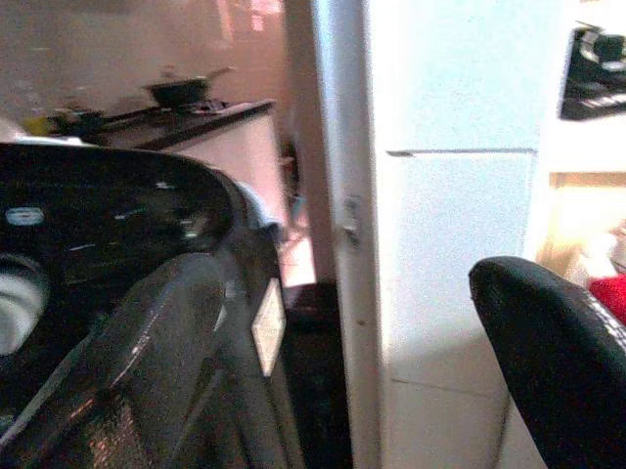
Can you tell how far the spot at pixel column 314, row 39 is from the camera, in mm?
=> Around 320 millimeters.
So how far away from us is the spot at pixel column 495, row 323 in this picture, in mm?
=> 91 millimeters or so.
Give the depth of the spot at pixel column 436, row 118 relative to the camera. Give it in mm.
=> It's roughly 330 millimeters from the lens.
Determine whether the spot at pixel column 349, row 365 is positioned at a distance of less than 700 millimeters from the camera.
=> yes
Depth to the spot at pixel column 407, row 148, please. Give it in mm.
=> Close to 348 millimeters.
